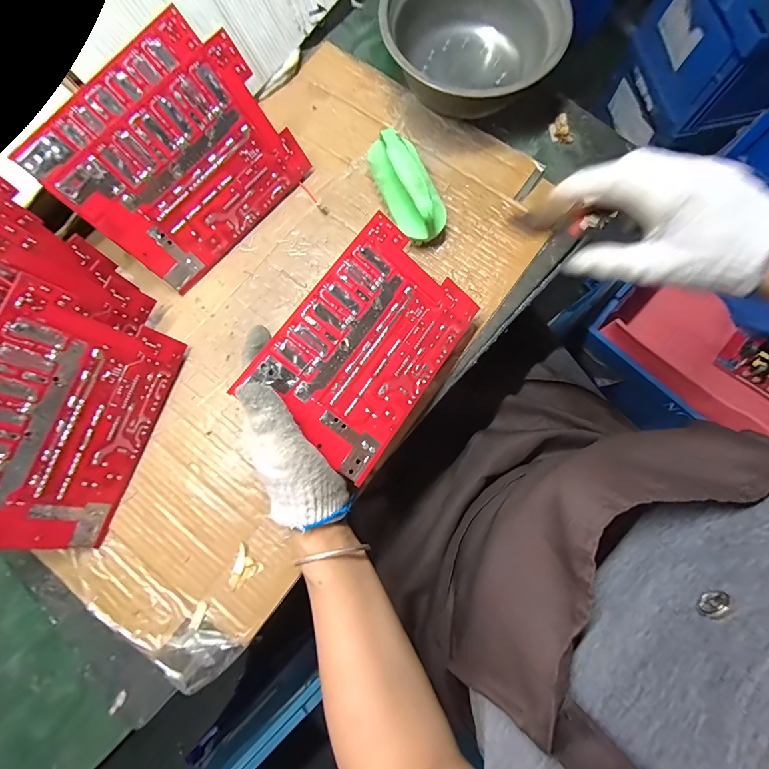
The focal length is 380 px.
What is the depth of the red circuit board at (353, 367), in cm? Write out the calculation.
Opposite edges: (454, 282), (323, 456)
True span parallel to the image plane ≈ 18.6 cm
Span in the image = √((454 − 323)² + (456 − 282)²) = 218 px
Distance = focal length × true span ÷ span in the image = 380 × 18.6 ÷ 218 = 32.4 cm
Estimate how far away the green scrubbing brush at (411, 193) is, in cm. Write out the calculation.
Opposite edges: (380, 131), (434, 239)
True span parallel to the image plane ≈ 12.4 cm
Span in the image = √((434 − 380)² + (239 − 131)²) = 121 px
Distance = focal length × true span ÷ span in the image = 380 × 12.4 ÷ 121 = 38.9 cm
